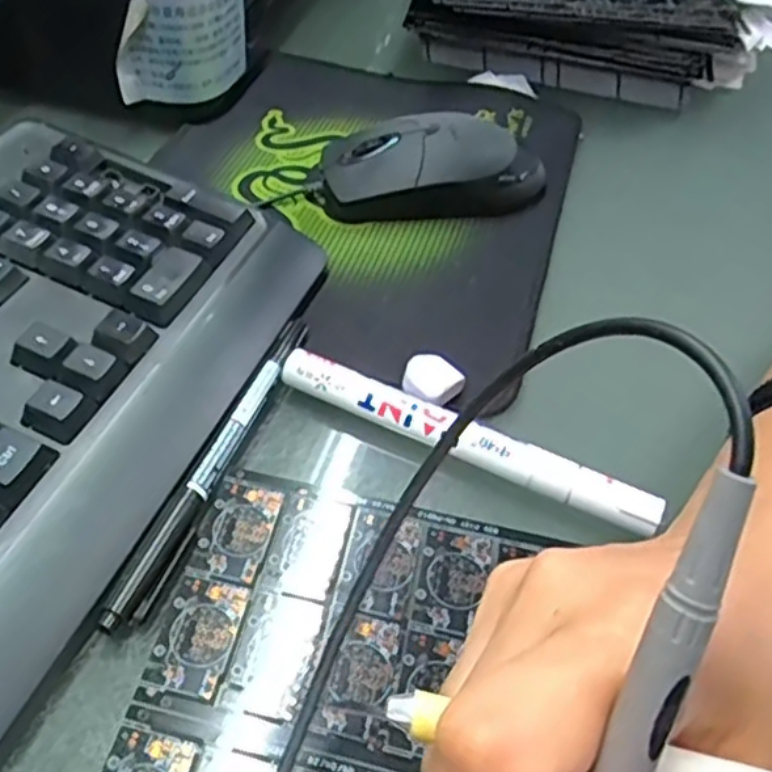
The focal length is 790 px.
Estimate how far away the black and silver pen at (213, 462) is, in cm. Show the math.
Edges: (291, 323), (114, 629)
Real size parallel to the image plane ≈ 12.6 cm
Apparent size = √((291 − 114)² + (629 − 323)²) = 354 px
Depth = focal length × real size ÷ apparent size = 790 × 12.6 ÷ 354 = 28.1 cm
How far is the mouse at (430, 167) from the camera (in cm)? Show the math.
Edges: (315, 176), (543, 164)
Real size parallel to the image plane ≈ 11.3 cm
Apparent size = √((543 − 315)² + (176 − 164)²) = 228 px
Depth = focal length × real size ÷ apparent size = 790 × 11.3 ÷ 228 = 39.2 cm
